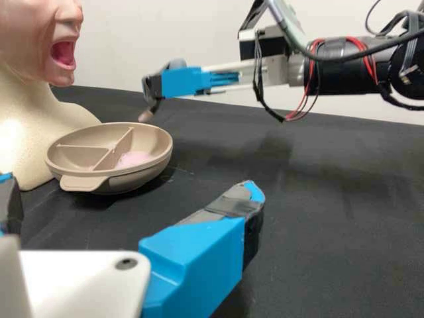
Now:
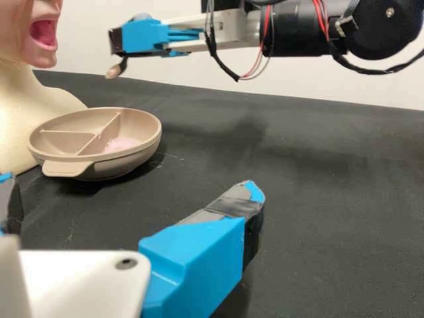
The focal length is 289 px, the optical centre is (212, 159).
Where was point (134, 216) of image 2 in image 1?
[147, 230]
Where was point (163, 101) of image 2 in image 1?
[173, 115]
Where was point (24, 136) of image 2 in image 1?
[42, 151]
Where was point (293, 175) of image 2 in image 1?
[303, 191]
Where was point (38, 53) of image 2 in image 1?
[57, 72]
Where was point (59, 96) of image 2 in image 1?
[74, 111]
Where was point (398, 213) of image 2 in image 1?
[408, 230]
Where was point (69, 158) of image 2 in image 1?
[85, 173]
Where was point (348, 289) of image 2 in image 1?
[358, 307]
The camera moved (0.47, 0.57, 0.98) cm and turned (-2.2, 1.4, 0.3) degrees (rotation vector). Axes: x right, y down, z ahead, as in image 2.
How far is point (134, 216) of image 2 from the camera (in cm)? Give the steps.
In image 1: (147, 230)
Lens distortion: small
With the camera's turn undone = (147, 230) rotated by (2.2, -1.4, -0.3) degrees = (140, 219)
Disparity in x = 140 - 134 = 6 px, too small to triangulate
Depth: about 33.0 cm
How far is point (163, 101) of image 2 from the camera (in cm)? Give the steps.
In image 1: (173, 115)
Lens distortion: small
With the camera's turn undone = (173, 115) rotated by (2.2, -1.4, -0.3) degrees = (165, 104)
Disparity in y = 104 - 101 = 3 px, too small to triangulate
Depth: about 64.0 cm
